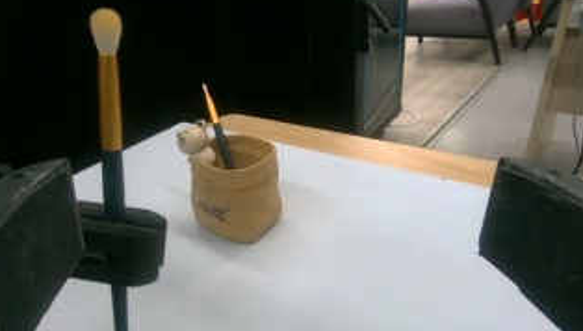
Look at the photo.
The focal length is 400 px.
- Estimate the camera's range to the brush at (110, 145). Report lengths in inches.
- Roughly 5.6 inches.
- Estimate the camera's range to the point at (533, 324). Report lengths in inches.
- Roughly 10.6 inches.
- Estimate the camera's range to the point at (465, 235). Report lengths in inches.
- Roughly 13.9 inches.
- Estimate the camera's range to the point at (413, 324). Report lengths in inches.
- Roughly 10.8 inches.
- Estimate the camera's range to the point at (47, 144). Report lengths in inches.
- Roughly 42.2 inches.
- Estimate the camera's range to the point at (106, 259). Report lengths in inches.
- Roughly 5.7 inches.
